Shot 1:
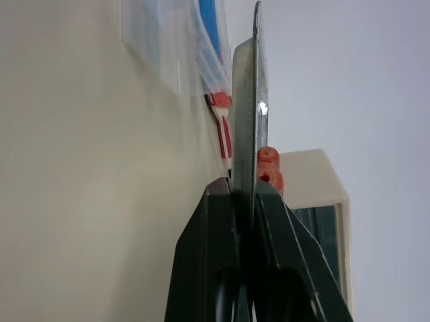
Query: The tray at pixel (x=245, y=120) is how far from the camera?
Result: Around 71 mm
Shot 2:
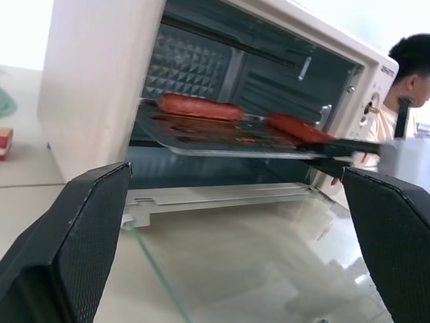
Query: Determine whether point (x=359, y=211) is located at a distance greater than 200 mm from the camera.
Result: No
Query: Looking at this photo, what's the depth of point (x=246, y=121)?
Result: Around 361 mm
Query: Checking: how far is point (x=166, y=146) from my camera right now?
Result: Around 214 mm
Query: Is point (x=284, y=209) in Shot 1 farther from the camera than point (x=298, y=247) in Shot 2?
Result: No
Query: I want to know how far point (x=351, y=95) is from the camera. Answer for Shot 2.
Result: Around 357 mm
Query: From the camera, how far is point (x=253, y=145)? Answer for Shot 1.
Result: Around 66 mm
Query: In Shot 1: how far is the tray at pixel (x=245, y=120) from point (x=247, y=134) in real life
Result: Around 4 mm
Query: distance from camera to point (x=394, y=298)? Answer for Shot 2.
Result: Around 75 mm
